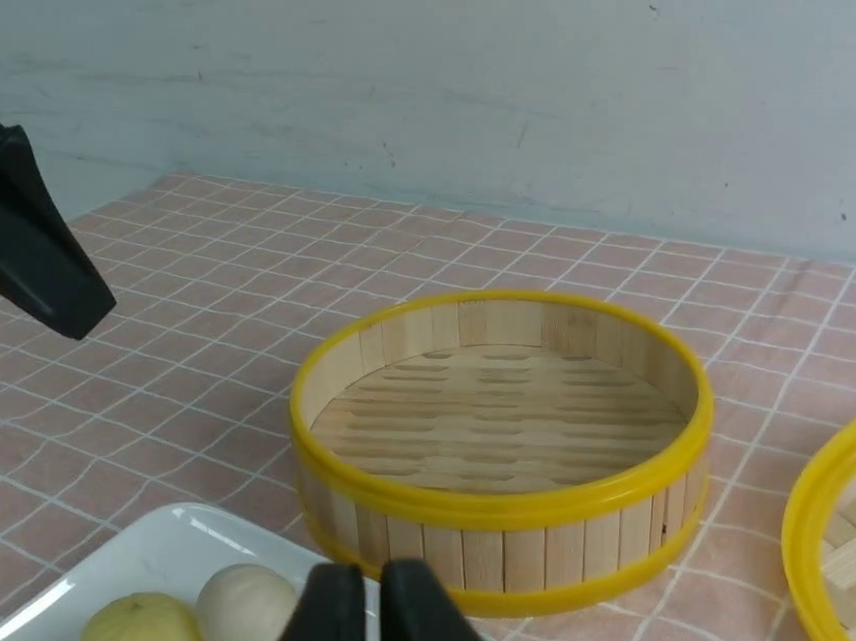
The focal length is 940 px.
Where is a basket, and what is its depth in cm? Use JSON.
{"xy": [504, 406], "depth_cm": 55.5}
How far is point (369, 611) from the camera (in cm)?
41.5
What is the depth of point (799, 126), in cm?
70.5
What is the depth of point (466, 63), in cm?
85.2
